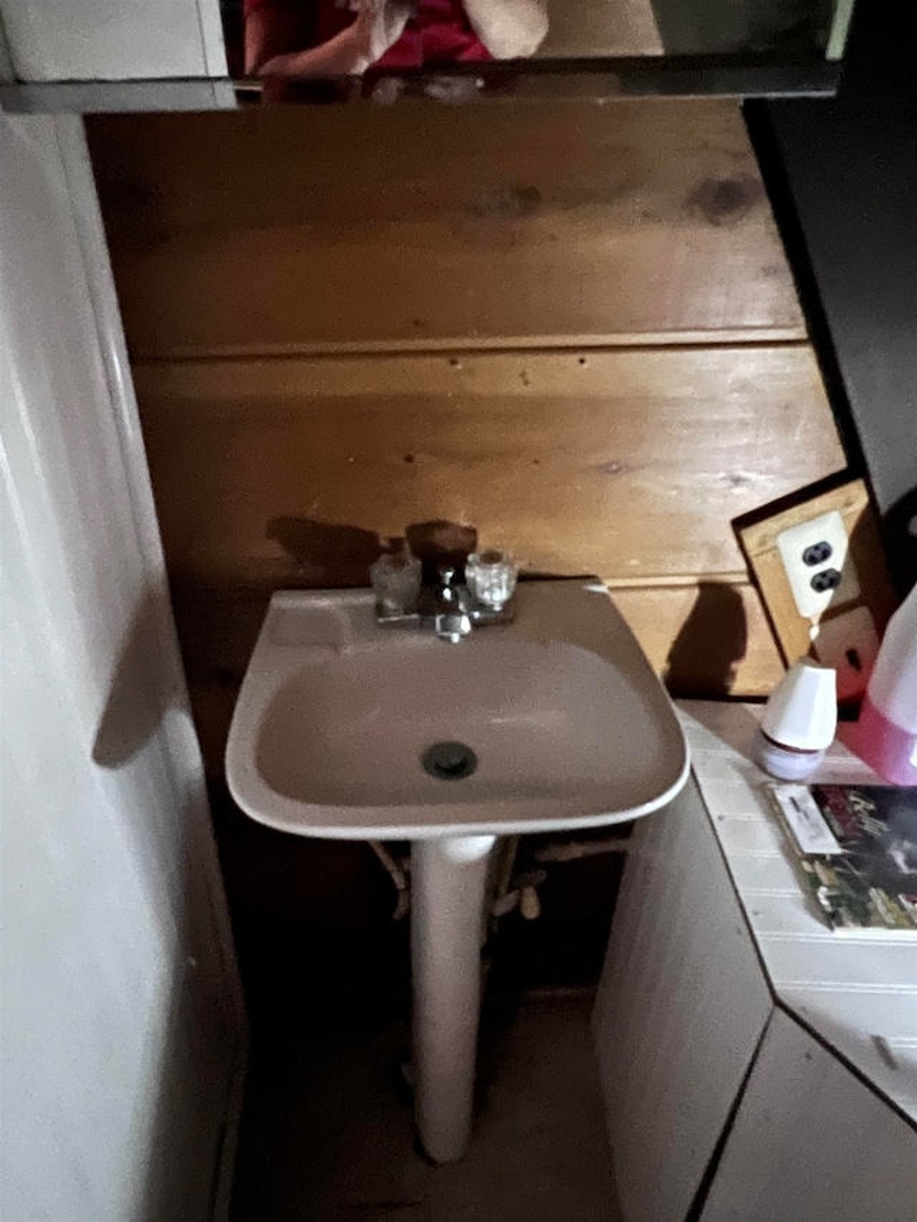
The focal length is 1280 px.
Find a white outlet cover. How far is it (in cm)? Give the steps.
Location: (807, 572)
Edges: (813, 517), (823, 613)
Apparent size = √((823 − 813)² + (613 − 517)²) = 97 px
Physical size ≈ 10.4 cm
Distance from the camera = focal length × physical size ÷ apparent size = 1280 × 10.4 ÷ 97 = 137.2 cm
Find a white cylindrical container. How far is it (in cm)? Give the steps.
Location: (798, 721)
Edges: (781, 780), (817, 662)
Apparent size = √((817 − 781)² + (780 − 662)²) = 123 px
Physical size ≈ 12.4 cm
Distance from the camera = focal length × physical size ÷ apparent size = 1280 × 12.4 ÷ 123 = 129.0 cm
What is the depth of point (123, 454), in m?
1.26
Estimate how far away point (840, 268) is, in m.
1.22
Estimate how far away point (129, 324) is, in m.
1.23
